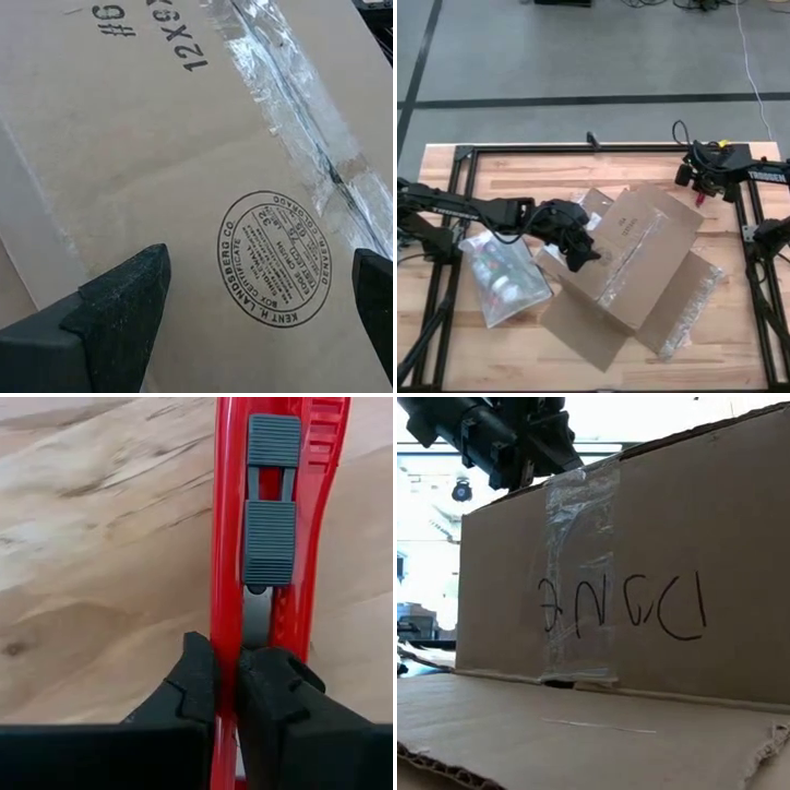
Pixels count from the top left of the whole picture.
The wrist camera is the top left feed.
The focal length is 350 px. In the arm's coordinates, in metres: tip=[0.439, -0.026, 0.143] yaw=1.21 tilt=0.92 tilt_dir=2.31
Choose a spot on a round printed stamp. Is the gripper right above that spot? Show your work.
Round printed stamp: at (273, 260)
Spot straight below the gripper: (228, 274)
Offset right in the picture ≈ 0.020 m
Offset up in the picture ≈ 0.007 m
Picture right, in the arm's axes = (cos(yaw), sin(yaw)) = (cos(1.21), sin(1.21)) = (0.353, 0.936)
Picture up, in the arm's axes = (-sin(yaw), cos(yaw)) = (-0.936, 0.353)
Move = offset right × picture right + offset up × picture up = 0.020 × (0.353, 0.936) + 0.007 × (-0.936, 0.353) = (0.001, 0.021) m
Goal = tip + move = (0.439, -0.026) + (0.001, 0.021) = (0.440, -0.005) m
Length of the move = √(0.001² + 0.021²) = 0.021 m
Lined up (within 0.02 m)? 0.021 ≥ 0.02, so no
